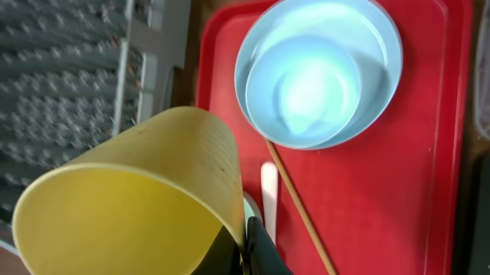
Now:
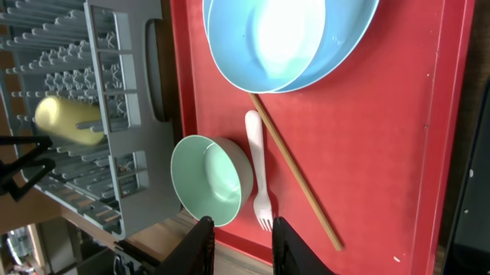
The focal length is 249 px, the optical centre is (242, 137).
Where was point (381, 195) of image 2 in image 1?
[391, 252]
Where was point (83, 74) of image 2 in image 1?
[76, 105]
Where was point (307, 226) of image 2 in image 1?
out of view
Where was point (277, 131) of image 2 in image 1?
[293, 183]
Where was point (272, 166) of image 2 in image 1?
[283, 219]
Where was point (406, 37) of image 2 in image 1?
[412, 118]
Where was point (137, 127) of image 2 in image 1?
hidden
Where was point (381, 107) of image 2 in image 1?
[392, 171]
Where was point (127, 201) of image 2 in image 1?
hidden
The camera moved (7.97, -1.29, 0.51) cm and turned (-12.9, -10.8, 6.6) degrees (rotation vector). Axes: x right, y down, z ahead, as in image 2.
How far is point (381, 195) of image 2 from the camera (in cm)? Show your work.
In image 1: (391, 252)
Lens distortion: small
With the camera's turn undone = (391, 252) rotated by (12.9, 10.8, -6.6) degrees = (460, 180)
Shift in x = 460 − 381 = 79 px
Pixels from centre = 460 − 242 = 218 px
Depth = (focal length × move right − pixels from centre × move ahead) ÷ shift = (249 × 7.97 − 218 × 0.51) ÷ 79 = (1984.53 − 111.18) ÷ 79 = 1873.35 ÷ 79 = 23.7 cm
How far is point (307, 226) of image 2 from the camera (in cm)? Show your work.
In image 1: out of view, so can't triangulate
Depth ≈ 29.0 cm
